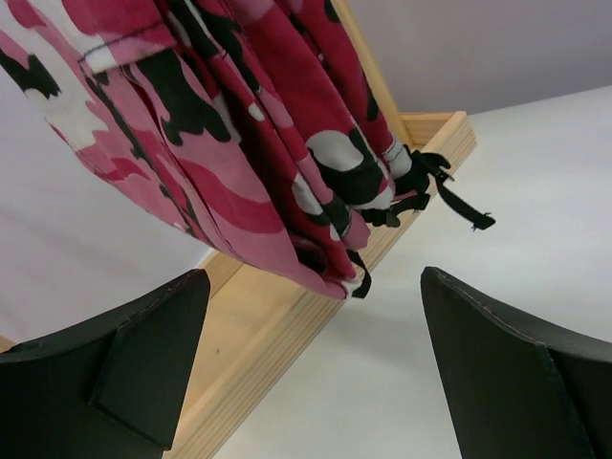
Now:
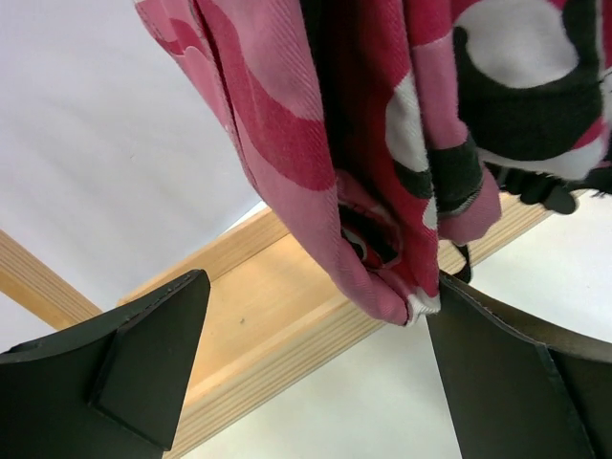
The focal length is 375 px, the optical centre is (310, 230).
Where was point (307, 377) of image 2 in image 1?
[280, 380]
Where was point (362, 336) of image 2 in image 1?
[317, 331]
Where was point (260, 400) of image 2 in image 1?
[244, 411]
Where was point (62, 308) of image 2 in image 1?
hidden
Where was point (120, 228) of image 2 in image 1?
[75, 307]
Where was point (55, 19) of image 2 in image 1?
out of view
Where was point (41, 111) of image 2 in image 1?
out of view
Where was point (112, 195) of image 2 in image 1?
[62, 278]
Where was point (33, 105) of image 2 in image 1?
out of view
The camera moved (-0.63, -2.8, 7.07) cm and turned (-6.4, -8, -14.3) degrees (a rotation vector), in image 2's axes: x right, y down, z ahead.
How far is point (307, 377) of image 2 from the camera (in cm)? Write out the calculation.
Match in image 1: (280, 380)
Lens distortion: small
Corrected for the turn = (280, 380) rotated by (6.4, 8, 14.3) degrees = (303, 328)
Disparity in y = 328 - 377 = -49 px
Pixels from centre = 328 - 230 = 98 px
Depth = (focal length * move down - pixels from centre * move ahead) / disparity = (375 * (-2.8) - 98 * 7.07) / (-49) = (-1050 - 692.86) / (-49) = -1742.86 / (-49) = 35.6 cm
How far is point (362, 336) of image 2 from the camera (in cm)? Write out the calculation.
Match in image 1: (317, 331)
Lens distortion: small
Corrected for the turn = (317, 331) rotated by (6.4, 8, 14.3) degrees = (349, 293)
Disparity in y = 293 - 336 = -43 px
Pixels from centre = 293 - 230 = 63 px
Depth = (focal length * move down - pixels from centre * move ahead) / disparity = (375 * (-2.8) - 63 * 7.07) / (-43) = (-1050 - 445.41) / (-43) = -1495.41 / (-43) = 34.8 cm
